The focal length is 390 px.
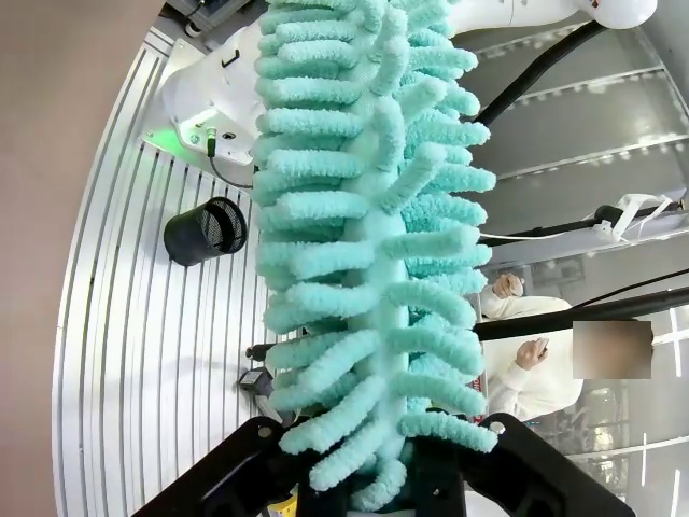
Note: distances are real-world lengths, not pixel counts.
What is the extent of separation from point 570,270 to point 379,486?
254.3 cm

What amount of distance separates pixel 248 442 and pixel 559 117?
9.002 ft

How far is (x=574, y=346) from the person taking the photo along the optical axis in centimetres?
116.1

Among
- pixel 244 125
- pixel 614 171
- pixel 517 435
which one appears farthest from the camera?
pixel 614 171

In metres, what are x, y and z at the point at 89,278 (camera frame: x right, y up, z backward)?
(-0.332, -0.018, -0.433)

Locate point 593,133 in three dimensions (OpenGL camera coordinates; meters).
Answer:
(1.605, 0.845, -2.052)

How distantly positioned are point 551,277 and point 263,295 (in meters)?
2.160

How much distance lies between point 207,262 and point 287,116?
0.543m

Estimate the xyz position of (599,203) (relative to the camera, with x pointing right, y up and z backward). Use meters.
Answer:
(1.589, 0.382, -2.053)

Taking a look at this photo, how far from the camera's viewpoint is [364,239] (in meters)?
0.107

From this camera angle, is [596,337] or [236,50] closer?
[236,50]

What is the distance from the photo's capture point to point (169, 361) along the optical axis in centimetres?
51.3

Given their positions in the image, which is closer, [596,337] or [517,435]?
[517,435]

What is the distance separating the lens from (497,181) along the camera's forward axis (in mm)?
2439

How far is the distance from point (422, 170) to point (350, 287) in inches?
1.48

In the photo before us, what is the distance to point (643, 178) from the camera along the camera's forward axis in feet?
6.149

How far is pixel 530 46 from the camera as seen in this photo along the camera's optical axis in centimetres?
235.2

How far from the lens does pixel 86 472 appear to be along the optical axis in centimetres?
36.2

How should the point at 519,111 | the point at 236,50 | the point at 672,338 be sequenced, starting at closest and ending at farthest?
1. the point at 236,50
2. the point at 672,338
3. the point at 519,111

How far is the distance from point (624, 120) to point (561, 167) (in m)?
0.574

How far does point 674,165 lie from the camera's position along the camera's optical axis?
1741 millimetres

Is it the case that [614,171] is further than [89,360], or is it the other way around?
[614,171]

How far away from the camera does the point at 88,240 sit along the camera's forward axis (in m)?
0.438
